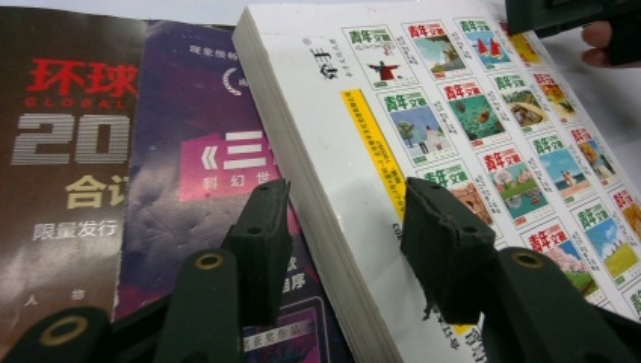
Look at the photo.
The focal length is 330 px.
Does pixel (x=523, y=17) lie farther from the camera than pixel (x=97, y=295)? Return a boolean.
True

So how far is pixel (x=97, y=295) from pixel (x=334, y=186)? Answer in millimeters. A rough figure will do.
Roughly 91 mm

Tell me how far into the scene pixel (x=334, y=186) sits, measured from the camera. Answer in millimeters. A rough figure will do.
Roughly 95 mm

